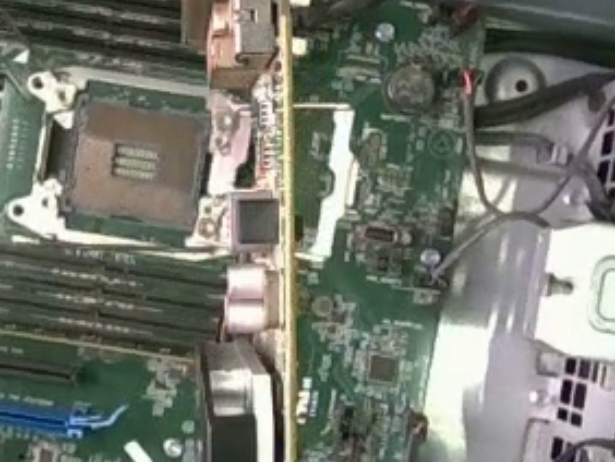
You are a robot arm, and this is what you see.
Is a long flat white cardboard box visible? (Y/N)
N
